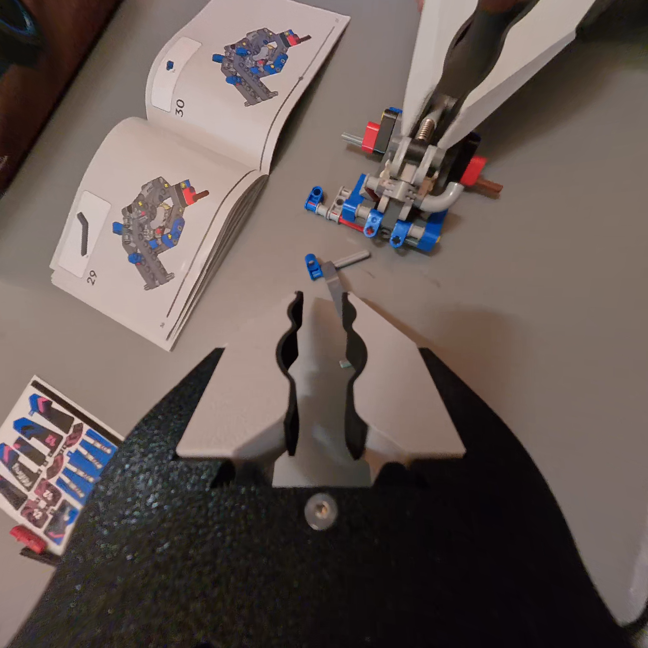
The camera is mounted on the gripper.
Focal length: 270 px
Q1. does the camera sit more than 8 centimetres from the loose bent dark beam at pixel (333, 280)
A1. yes

Q2. i need the depth for the blue pin at pixel (312, 266)
A rough figure will do. Answer in a sentence.
A2. The blue pin at pixel (312, 266) sits about 17 centimetres away.

Q3. The surface at (346, 64) is how far from the camera? A rough figure will do. Answer in a sentence.
A3. It's about 19 centimetres away.

Q4. how far away is the loose bent dark beam at pixel (333, 280) from the surface at (605, 218)
A rough figure will do. Tell me briefly.
A4. Estimated: 17 centimetres.

Q5. Tell me the distance between the camera and the surface at (522, 5). A rough figure will do. Tell me briefly.
A5. Somewhere near 18 centimetres.

Q6. If you measured straight from the surface at (296, 209) to the blue pin at pixel (312, 266) with a ruler, what would you get? A rough figure will do. Tell me briefly.
A6. About 4 centimetres.

